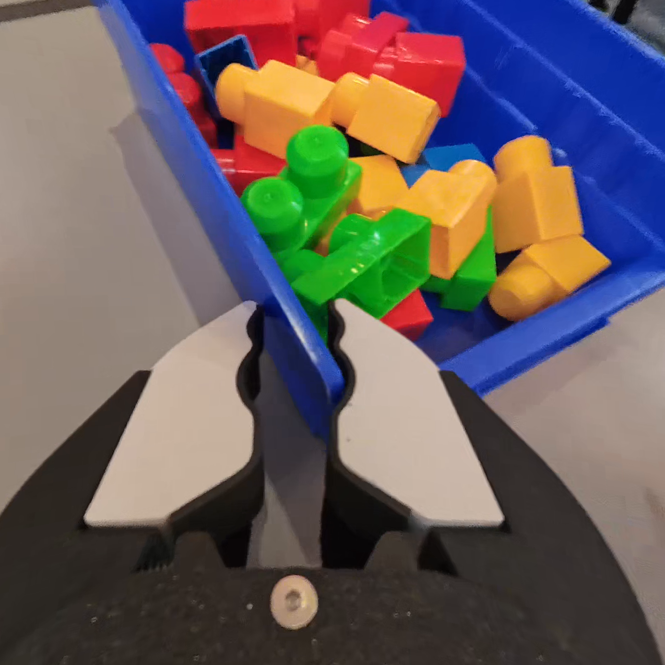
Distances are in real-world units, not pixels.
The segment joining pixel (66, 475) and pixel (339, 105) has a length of 22.6 cm.
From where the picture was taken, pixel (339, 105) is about 22.2 cm away.
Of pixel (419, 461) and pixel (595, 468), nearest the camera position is pixel (419, 461).
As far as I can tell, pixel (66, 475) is 6.5 cm from the camera.
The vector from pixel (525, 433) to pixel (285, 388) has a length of 12.3 cm.
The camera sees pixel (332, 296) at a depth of 13.2 cm.
